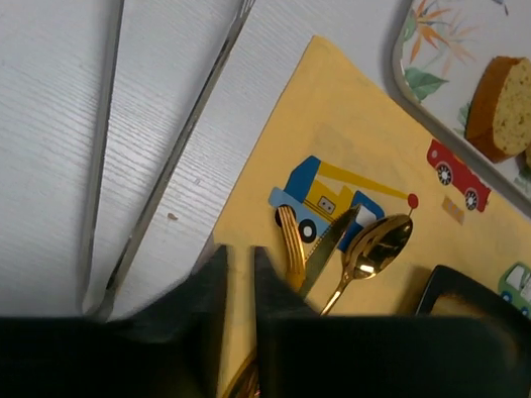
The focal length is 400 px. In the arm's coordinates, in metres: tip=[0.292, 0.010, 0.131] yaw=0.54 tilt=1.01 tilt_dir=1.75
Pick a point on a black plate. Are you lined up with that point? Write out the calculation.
Black plate: at (447, 281)
Where the gripper would land, going straight down: (156, 241)
Error right in the picture ≈ 0.251 m
Error up in the picture ≈ -0.040 m
Picture right, in the arm's axes = (cos(yaw), sin(yaw)) = (cos(0.54), sin(0.54)) = (0.858, 0.514)
Picture up, in the arm's axes = (-sin(yaw), cos(yaw)) = (-0.514, 0.858)
Move = error right * picture right + error up * picture up = 0.251 * (0.858, 0.514) + (-0.040) * (-0.514, 0.858) = (0.236, 0.095) m
Target = tip + move = (0.292, 0.010) + (0.236, 0.095) = (0.528, 0.105) m
Length of the move = sqrt(0.236^2 + 0.095^2) = 0.254 m
Lined up (within 0.02 m)? 0.254 >= 0.02, so no
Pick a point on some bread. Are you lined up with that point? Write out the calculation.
Bread: at (501, 122)
Where the gripper would land, going straight down: (156, 241)
Error right in the picture ≈ 0.317 m
Error up in the picture ≈ 0.107 m
Picture right, in the arm's axes = (cos(yaw), sin(yaw)) = (cos(0.54), sin(0.54)) = (0.858, 0.514)
Picture up, in the arm's axes = (-sin(yaw), cos(yaw)) = (-0.514, 0.858)
Move = error right * picture right + error up * picture up = 0.317 * (0.858, 0.514) + 0.107 * (-0.514, 0.858) = (0.217, 0.255) m
Target = tip + move = (0.292, 0.010) + (0.217, 0.255) = (0.509, 0.265) m
Length of the move = sqrt(0.217^2 + 0.255^2) = 0.335 m
Lined up (within 0.02 m)? 0.335 >= 0.02, so no
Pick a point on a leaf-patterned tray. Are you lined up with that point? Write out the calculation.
Leaf-patterned tray: at (474, 13)
Where the gripper would land, going straight down: (156, 241)
Error right in the picture ≈ 0.311 m
Error up in the picture ≈ 0.221 m
Picture right, in the arm's axes = (cos(yaw), sin(yaw)) = (cos(0.54), sin(0.54)) = (0.858, 0.514)
Picture up, in the arm's axes = (-sin(yaw), cos(yaw)) = (-0.514, 0.858)
Move = error right * picture right + error up * picture up = 0.311 * (0.858, 0.514) + 0.221 * (-0.514, 0.858) = (0.153, 0.349) m
Target = tip + move = (0.292, 0.010) + (0.153, 0.349) = (0.445, 0.359) m
Length of the move = sqrt(0.153^2 + 0.349^2) = 0.381 m
Lined up (within 0.02 m)? 0.381 >= 0.02, so no
